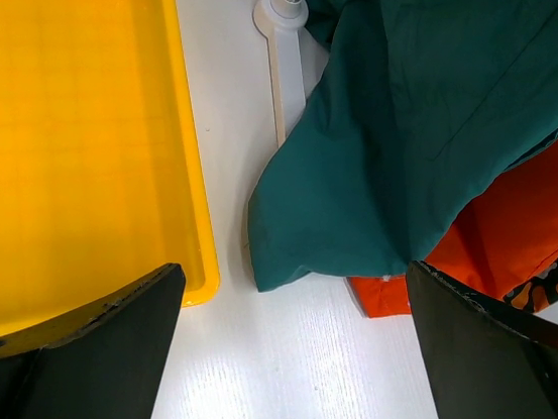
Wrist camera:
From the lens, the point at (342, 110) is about 39.7 cm away.
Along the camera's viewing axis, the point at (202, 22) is 42.8 cm out.
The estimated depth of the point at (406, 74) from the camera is 31.7 cm.
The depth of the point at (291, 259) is 35.2 cm.
